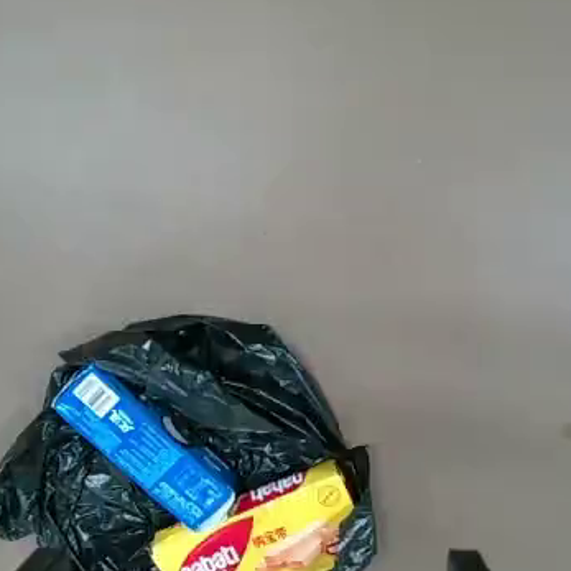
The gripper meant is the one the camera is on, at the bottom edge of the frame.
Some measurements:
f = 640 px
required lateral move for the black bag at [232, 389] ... Left.
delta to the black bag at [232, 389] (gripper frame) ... 2.3 inches left; 1.5 inches down; 17.3 inches forward.
